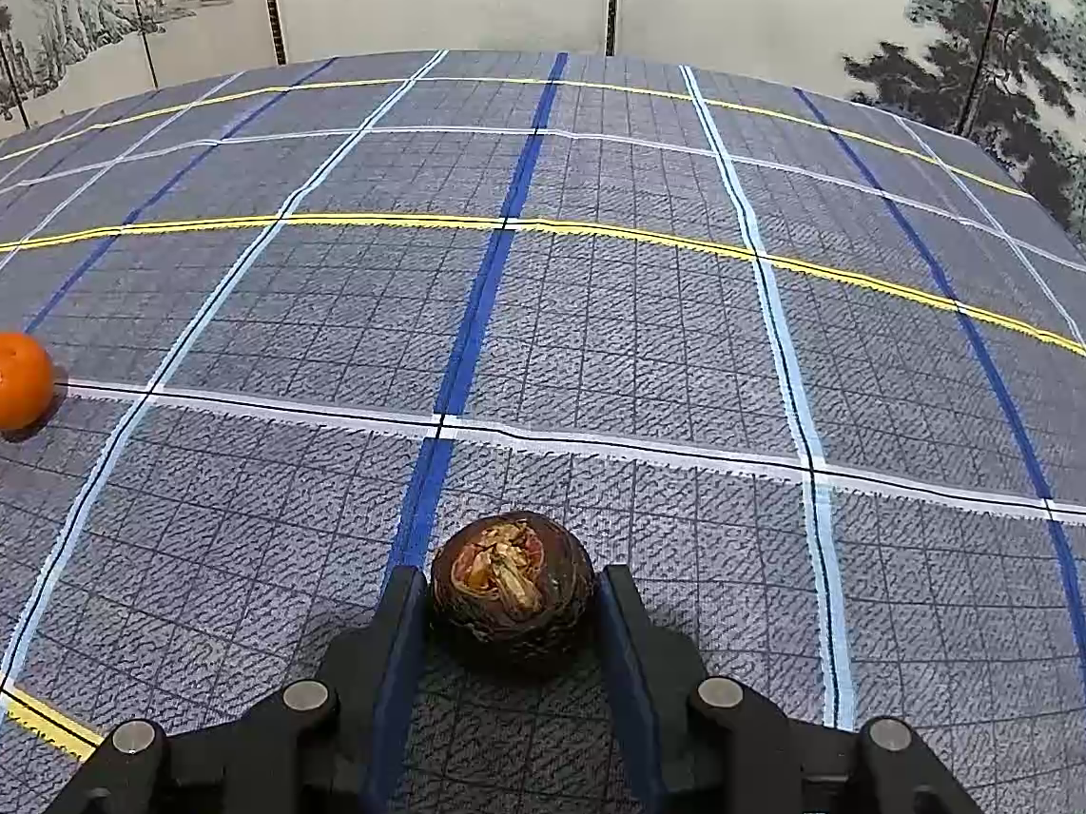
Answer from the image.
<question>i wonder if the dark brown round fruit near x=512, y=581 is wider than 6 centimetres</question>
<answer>no</answer>
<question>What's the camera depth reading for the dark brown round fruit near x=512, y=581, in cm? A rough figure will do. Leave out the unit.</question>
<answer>10</answer>
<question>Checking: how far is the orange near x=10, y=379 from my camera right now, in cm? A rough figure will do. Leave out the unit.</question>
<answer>15</answer>
